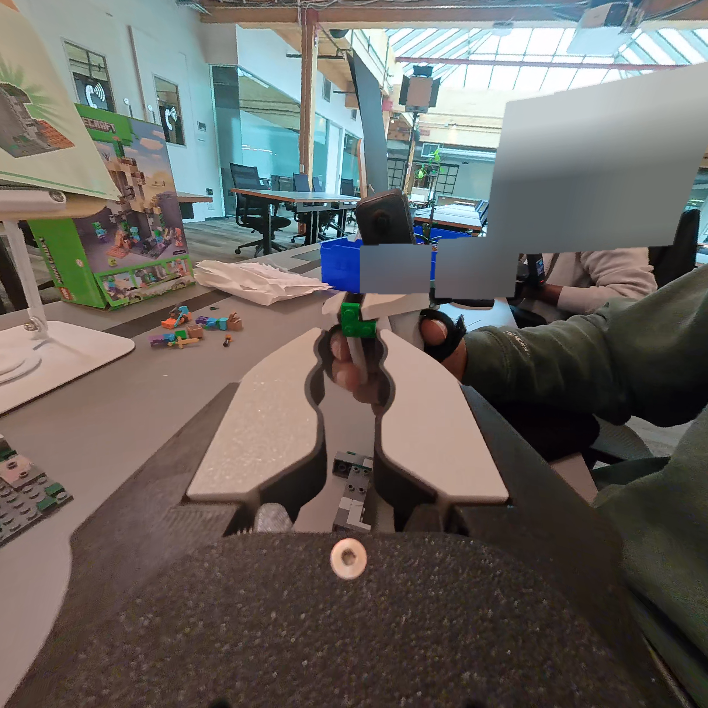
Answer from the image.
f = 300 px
[request] Distance from the point at (619, 344) to the point at (644, 414)?
a) 39.2 centimetres
b) 18.2 centimetres
c) 8.5 centimetres
[reply] c
[request] Tell me the distance from the viewpoint to the point at (395, 446).
a) 15.3 centimetres
b) 7.3 centimetres
[reply] b
[request] Which sits closer to the camera, the point at (619, 344) or the point at (231, 233), in this frame?
a) the point at (231, 233)
b) the point at (619, 344)
[reply] b
[request] the depth at the point at (198, 422)?
a) 7.9 centimetres
b) 4.4 centimetres
[reply] a
[request] Check whether the distance from the camera to the point at (644, 414) is below 14 centimetres.
a) Yes
b) No
[reply] b
[request] depth check: the point at (474, 552) vs the point at (223, 45), which is farther
a) the point at (223, 45)
b) the point at (474, 552)
[reply] a
